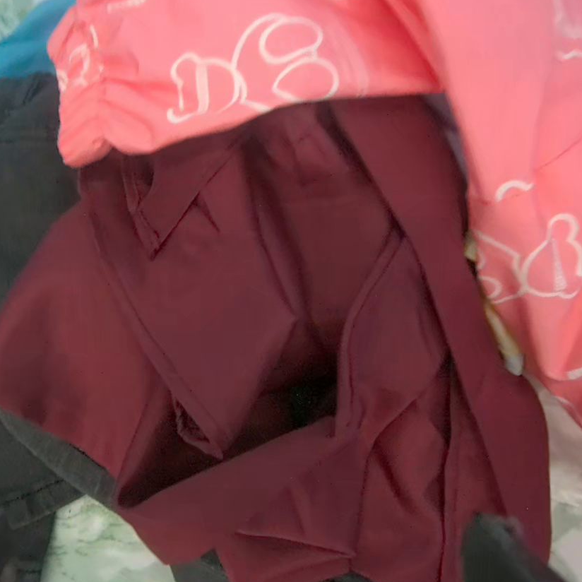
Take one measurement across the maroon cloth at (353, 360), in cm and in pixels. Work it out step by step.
Real size ≈ 25.6 cm
Opposite edges: (64, 217), (546, 456)
Apparent size = sqrt((546 - 64)^2 + (456 - 217)^2) = 538 px
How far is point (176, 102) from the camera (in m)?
0.185
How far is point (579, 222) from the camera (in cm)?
18.6
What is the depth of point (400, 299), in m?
0.190
